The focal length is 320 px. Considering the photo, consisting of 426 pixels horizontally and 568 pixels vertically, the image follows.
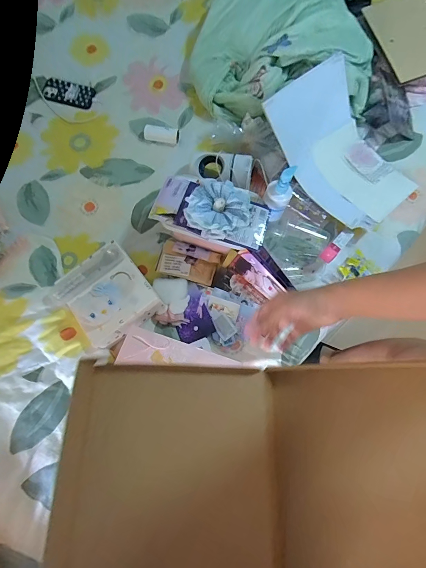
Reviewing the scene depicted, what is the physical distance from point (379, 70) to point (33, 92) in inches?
42.44

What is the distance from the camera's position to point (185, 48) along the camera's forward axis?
104.3 centimetres

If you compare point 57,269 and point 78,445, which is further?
point 57,269

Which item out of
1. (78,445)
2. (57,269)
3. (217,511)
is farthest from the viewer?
(57,269)

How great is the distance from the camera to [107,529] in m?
0.377

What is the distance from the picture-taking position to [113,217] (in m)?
0.946

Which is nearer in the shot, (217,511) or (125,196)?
(217,511)

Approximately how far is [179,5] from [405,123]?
0.876 m

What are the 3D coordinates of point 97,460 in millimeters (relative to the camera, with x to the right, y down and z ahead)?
(-147, 224, 403)

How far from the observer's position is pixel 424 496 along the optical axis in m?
0.408

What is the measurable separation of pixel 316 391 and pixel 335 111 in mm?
805

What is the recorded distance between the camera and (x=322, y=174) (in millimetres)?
897

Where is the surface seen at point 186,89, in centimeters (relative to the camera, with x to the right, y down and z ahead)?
(-8.4, -63.1, 102.7)

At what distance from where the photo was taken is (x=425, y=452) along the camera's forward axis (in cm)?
42.0

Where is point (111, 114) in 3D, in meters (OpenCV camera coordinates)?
(-0.321, -0.535, 1.002)

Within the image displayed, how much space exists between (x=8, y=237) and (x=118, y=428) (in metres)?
0.696

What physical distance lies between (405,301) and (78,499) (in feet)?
1.505

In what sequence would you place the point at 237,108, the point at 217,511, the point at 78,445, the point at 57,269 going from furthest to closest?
1. the point at 237,108
2. the point at 57,269
3. the point at 217,511
4. the point at 78,445

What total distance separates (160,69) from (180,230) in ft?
2.199

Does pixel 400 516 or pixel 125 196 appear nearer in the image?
pixel 400 516

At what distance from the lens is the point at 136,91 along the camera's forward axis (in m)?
1.031

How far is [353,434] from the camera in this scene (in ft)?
1.505

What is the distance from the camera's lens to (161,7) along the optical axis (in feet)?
3.698
